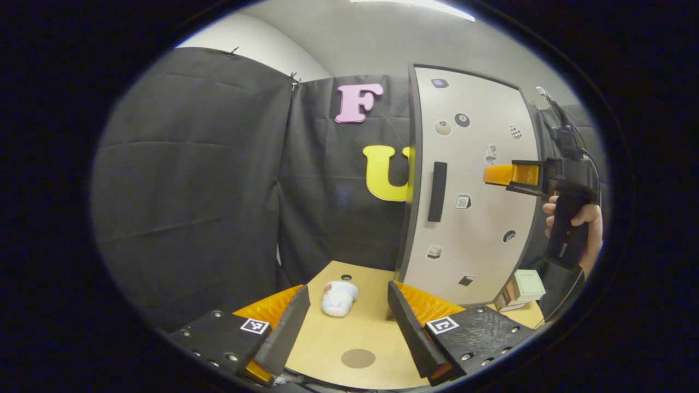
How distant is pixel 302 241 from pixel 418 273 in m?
0.916

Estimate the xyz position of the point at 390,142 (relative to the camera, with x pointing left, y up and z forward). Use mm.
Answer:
(-231, 369, 914)

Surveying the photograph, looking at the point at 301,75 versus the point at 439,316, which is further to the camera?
the point at 301,75

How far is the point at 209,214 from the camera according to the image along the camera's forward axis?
2.316 ft

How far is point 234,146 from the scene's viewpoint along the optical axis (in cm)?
80.7

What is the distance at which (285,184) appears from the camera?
1.150m

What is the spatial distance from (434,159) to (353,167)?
0.670 metres

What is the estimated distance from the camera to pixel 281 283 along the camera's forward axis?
3.759ft

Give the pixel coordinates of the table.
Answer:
(350, 333)

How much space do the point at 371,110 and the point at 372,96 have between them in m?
0.124

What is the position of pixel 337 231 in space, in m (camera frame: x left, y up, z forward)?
(0.075, -0.220, 1.079)

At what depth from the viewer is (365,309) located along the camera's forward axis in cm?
58.5

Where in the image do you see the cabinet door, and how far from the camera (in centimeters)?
(469, 186), 34.7 centimeters

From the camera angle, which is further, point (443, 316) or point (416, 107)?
point (416, 107)

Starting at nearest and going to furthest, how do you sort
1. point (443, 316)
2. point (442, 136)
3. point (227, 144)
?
point (443, 316)
point (442, 136)
point (227, 144)

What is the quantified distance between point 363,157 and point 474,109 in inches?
28.09

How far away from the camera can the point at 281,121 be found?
43.16 inches

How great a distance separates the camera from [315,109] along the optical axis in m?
1.045

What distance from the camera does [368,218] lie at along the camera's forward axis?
0.997m
